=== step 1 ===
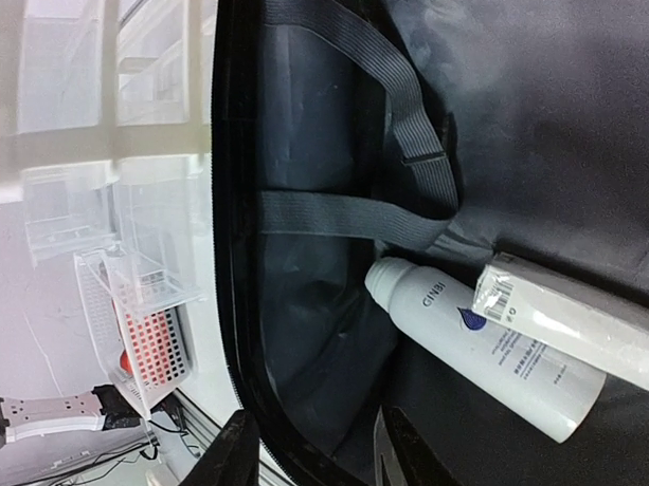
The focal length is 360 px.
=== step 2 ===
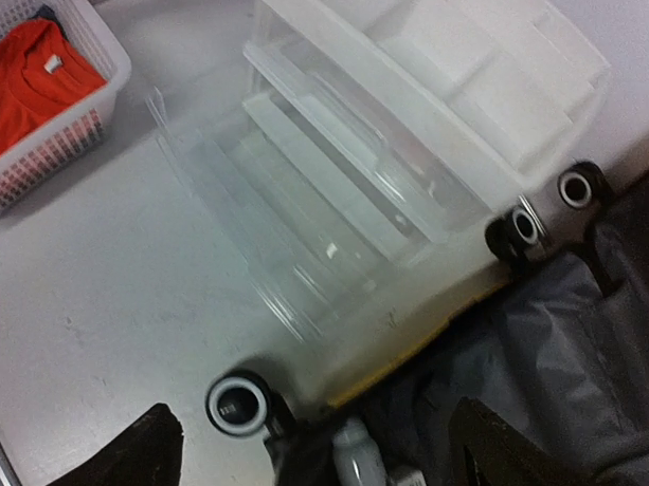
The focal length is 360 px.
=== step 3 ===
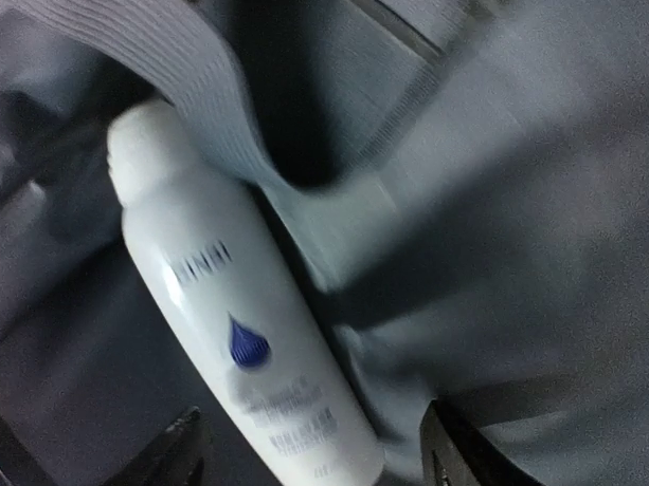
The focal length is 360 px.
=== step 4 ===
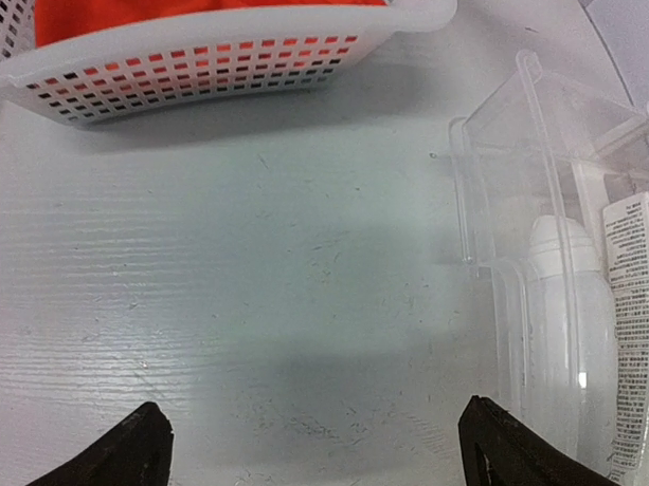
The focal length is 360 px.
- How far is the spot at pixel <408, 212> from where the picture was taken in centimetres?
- 23.0 cm
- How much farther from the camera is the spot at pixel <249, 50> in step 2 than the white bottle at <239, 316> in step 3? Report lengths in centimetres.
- 17.0 cm
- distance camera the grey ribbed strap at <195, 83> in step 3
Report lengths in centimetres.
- 6.2 cm
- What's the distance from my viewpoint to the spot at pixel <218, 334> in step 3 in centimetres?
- 9.8 cm
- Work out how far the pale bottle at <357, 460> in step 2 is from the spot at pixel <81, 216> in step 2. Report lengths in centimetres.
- 35.8 cm
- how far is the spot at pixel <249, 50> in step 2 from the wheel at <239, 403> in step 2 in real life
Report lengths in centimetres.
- 28.5 cm
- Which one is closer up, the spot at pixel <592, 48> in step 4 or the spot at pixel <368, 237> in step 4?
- The spot at pixel <368, 237> in step 4
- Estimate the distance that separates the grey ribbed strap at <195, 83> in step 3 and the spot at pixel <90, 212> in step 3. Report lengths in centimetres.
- 7.5 cm
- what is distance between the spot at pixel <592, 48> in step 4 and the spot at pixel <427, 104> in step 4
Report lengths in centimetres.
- 35.8 cm
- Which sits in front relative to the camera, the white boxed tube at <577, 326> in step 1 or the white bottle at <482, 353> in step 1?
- The white boxed tube
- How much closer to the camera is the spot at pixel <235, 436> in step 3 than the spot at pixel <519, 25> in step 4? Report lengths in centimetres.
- 19.2 cm
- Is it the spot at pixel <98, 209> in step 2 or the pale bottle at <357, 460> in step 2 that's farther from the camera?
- The spot at pixel <98, 209> in step 2
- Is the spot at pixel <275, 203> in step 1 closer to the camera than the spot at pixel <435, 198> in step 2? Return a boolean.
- True
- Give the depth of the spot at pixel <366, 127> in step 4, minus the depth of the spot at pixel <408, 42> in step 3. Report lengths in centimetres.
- 17.4 cm
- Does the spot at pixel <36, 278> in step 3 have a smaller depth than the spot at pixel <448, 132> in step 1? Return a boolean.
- True
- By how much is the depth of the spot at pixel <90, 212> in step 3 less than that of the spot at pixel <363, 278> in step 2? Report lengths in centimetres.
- 26.9 cm
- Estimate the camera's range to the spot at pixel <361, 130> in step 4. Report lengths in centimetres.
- 23.7 cm
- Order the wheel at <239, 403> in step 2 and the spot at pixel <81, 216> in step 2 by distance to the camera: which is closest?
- The wheel at <239, 403> in step 2
